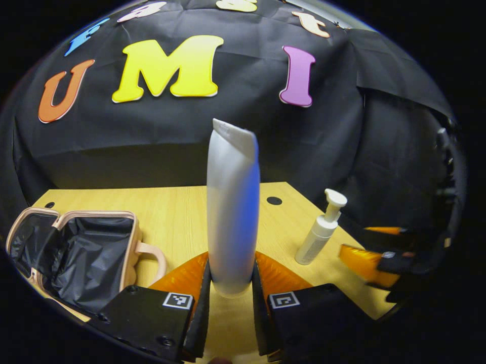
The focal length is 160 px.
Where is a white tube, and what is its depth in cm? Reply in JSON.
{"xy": [233, 166], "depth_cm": 7.6}
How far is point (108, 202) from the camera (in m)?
0.393
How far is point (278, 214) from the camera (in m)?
0.429
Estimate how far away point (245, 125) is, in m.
0.476
